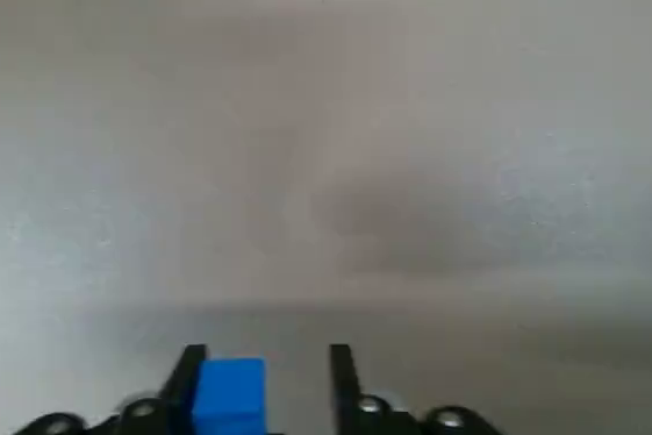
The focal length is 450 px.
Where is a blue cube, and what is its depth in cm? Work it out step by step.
Position in the image: (230, 405)
Edges: (193, 419), (265, 419)
Size in the image = 265 - 193 = 72 px
True size: about 1.9 cm
Depth = focal length * true size / size in the image = 450 * 1.9 / 72 = 11.9 cm
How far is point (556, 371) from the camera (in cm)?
20.2
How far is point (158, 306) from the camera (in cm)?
21.3
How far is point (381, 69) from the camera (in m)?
0.161
